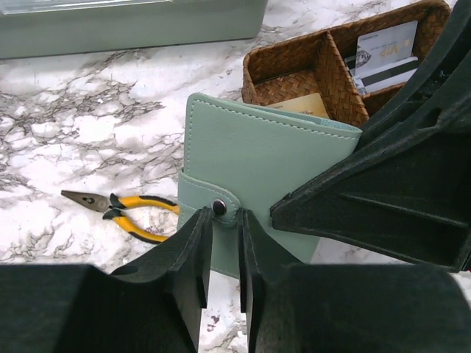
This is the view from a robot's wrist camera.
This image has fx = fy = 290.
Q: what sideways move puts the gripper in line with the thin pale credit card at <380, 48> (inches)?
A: right: 7.8 in
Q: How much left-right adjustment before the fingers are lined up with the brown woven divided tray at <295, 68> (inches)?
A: right: 3.4 in
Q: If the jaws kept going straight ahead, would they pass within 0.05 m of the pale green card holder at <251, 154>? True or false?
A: true
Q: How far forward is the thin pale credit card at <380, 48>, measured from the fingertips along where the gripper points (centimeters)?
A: 30.3 cm
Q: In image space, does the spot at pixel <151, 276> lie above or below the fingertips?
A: below
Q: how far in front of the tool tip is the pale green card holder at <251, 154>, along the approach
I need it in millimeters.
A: 14 mm
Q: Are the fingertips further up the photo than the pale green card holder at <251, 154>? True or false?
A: false
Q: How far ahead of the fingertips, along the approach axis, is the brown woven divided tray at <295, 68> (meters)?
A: 0.295 m
